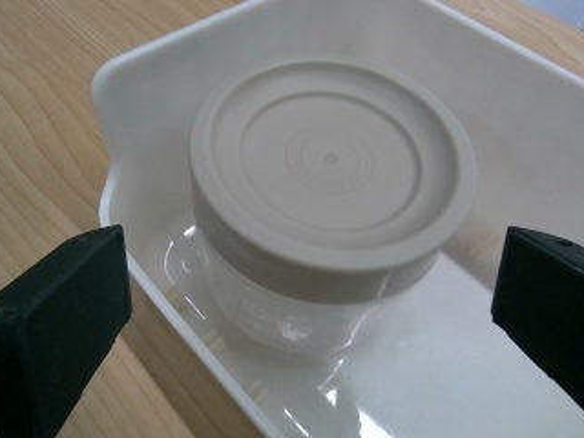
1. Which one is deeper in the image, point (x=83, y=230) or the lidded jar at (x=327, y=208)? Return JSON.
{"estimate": "point (x=83, y=230)"}
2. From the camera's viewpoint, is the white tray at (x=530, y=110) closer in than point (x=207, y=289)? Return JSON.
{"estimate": true}
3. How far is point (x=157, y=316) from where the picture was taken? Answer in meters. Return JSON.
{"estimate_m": 0.168}
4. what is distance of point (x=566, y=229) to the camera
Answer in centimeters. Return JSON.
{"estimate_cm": 16.1}
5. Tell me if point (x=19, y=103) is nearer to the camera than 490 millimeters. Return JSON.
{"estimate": true}
